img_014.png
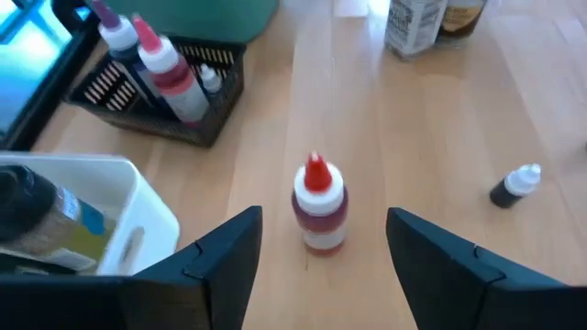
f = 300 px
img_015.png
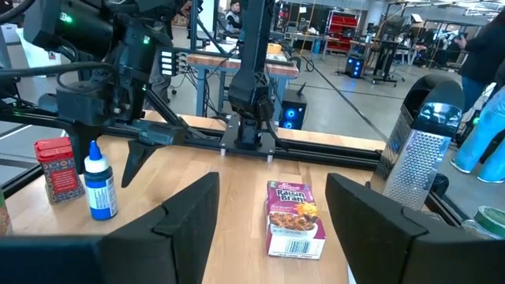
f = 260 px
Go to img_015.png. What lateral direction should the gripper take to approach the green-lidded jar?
Right.
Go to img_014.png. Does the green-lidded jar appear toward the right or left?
Left.
